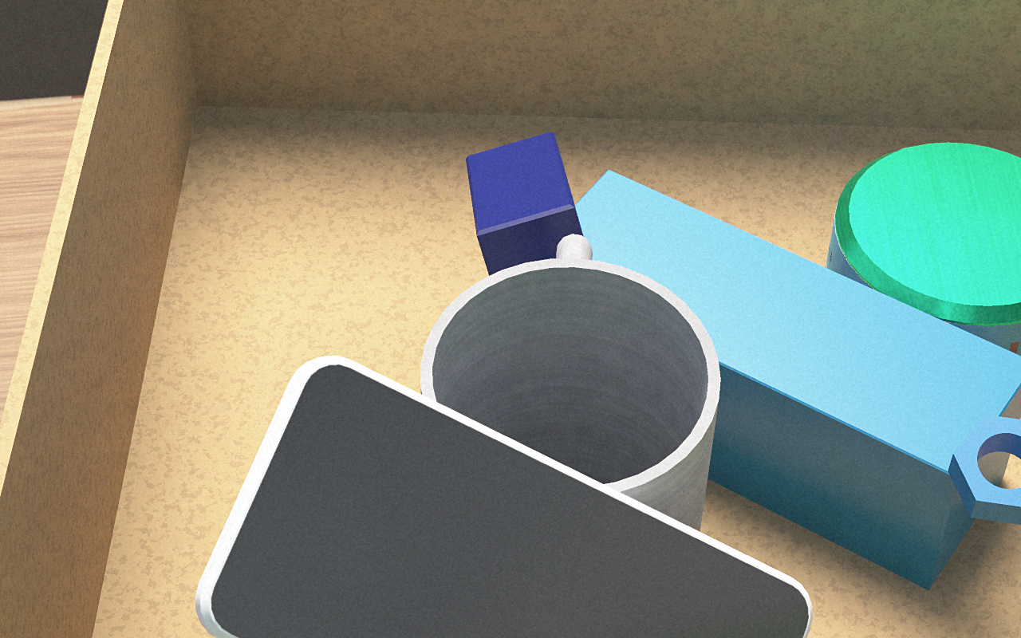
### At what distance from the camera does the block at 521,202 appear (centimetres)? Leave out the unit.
62

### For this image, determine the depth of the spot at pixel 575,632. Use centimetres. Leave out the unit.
49

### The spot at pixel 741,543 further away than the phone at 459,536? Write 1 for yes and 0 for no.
1

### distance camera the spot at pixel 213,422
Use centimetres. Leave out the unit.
67

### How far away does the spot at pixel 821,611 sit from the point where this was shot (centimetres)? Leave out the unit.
62

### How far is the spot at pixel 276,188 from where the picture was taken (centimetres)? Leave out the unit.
75

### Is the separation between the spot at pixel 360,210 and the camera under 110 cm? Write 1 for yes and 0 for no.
1

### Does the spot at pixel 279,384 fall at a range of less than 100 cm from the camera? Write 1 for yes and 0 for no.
1

